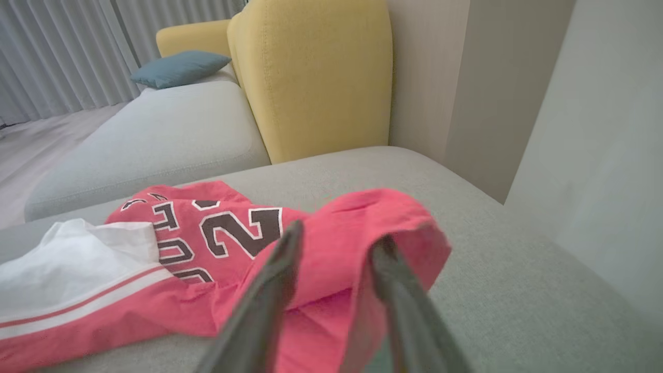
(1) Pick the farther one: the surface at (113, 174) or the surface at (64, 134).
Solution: the surface at (64, 134)
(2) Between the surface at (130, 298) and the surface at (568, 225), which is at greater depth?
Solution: the surface at (568, 225)
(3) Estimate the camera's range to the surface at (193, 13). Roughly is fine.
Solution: approx. 279 cm
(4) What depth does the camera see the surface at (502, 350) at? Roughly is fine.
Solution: approx. 19 cm
